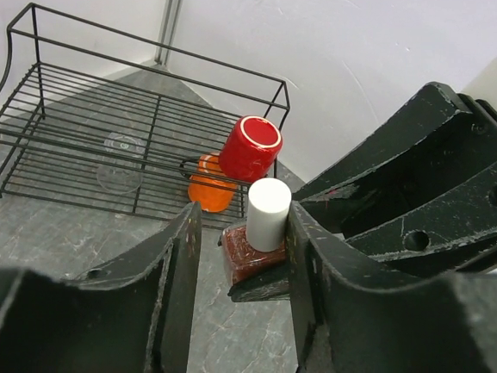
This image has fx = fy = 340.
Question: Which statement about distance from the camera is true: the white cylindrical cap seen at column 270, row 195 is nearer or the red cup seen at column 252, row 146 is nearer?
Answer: the white cylindrical cap is nearer

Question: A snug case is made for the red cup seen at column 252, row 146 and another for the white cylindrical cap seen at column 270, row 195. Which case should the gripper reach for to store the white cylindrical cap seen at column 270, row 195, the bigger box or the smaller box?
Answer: the smaller box

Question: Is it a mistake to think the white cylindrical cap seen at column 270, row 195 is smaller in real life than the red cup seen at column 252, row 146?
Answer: no

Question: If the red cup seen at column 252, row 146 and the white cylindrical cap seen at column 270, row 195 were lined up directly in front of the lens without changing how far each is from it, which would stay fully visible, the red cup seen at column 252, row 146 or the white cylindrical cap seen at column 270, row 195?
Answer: the white cylindrical cap

